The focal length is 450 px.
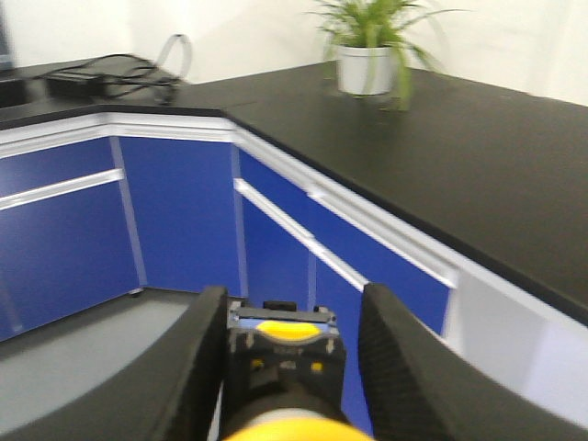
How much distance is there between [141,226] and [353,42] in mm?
886

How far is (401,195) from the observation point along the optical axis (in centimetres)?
75.4

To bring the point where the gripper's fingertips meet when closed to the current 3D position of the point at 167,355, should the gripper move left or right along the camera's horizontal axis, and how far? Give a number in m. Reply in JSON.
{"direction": "left", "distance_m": 0.023}

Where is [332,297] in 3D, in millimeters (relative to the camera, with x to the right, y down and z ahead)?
(87, 213, 1057)

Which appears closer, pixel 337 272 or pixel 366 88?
pixel 337 272

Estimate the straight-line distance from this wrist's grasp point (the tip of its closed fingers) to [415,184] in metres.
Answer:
0.699

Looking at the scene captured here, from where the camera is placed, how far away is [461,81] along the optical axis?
1352 millimetres

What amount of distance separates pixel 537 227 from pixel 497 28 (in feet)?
2.802

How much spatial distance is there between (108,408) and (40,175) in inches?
55.92

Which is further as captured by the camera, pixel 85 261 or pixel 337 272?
pixel 85 261

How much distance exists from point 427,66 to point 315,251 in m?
0.790

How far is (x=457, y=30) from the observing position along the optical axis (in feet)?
4.573

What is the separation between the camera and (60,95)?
1.373 meters

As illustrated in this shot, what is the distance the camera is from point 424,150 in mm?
914

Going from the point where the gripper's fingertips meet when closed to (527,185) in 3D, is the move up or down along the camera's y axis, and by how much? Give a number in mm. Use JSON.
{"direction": "up", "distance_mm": 64}

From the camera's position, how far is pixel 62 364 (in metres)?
1.454

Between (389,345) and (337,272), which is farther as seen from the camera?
(337,272)

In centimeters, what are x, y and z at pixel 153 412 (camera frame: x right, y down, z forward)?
(-2.0, 3.0, 6.6)

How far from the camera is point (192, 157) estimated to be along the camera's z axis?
4.426 feet

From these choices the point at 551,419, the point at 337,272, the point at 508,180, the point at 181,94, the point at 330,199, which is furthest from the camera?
the point at 181,94

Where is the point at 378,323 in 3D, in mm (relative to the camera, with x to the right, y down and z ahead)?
(18, 26, 101)

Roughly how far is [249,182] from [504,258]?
83.1 cm

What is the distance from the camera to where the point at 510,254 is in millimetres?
597

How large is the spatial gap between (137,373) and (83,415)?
0.51 inches

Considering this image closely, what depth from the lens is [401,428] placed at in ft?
0.197

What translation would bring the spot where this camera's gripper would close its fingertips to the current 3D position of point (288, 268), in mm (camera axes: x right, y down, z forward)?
(-18, 141, 1110)

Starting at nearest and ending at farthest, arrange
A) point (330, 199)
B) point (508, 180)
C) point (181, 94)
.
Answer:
point (508, 180) → point (330, 199) → point (181, 94)
